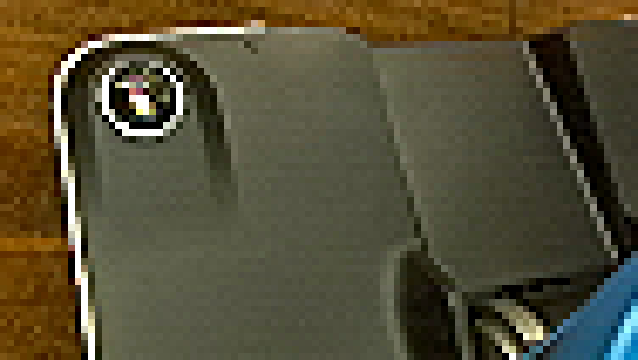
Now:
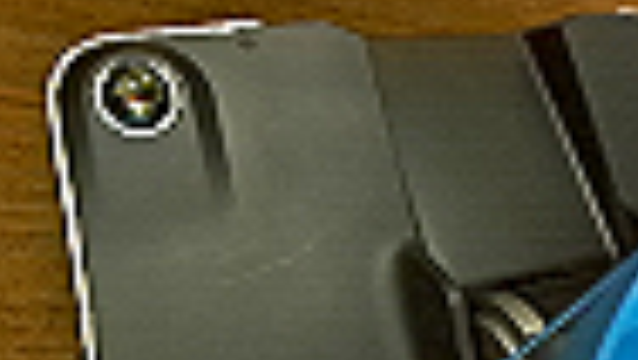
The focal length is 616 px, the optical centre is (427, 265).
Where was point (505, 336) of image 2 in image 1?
[506, 342]
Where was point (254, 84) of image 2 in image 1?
[259, 87]
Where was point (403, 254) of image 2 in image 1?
[406, 259]
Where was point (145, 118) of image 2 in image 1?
[152, 118]
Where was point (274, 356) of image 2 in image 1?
[275, 359]
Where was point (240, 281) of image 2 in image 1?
[242, 284]
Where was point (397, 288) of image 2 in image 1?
[398, 293]
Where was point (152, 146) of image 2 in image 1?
[158, 146]
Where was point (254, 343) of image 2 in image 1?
[255, 346]
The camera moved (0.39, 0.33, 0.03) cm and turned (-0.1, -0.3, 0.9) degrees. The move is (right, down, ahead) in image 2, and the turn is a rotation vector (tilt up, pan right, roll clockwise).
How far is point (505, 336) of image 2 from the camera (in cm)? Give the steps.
In image 1: (506, 342)
Lens distortion: small
Without the rotation = (506, 342) rotated by (0.1, 0.3, -0.9) degrees = (510, 340)
Disparity in x = 510 - 505 = 5 px, too small to triangulate
Depth by eye ~ 37.7 cm
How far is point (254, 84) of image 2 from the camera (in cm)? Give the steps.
In image 1: (259, 87)
Lens distortion: small
Without the rotation = (259, 87) rotated by (0.1, 0.3, -0.9) degrees = (260, 89)
Disparity in x = 260 - 254 = 6 px, too small to triangulate
Depth by eye ~ 45.6 cm
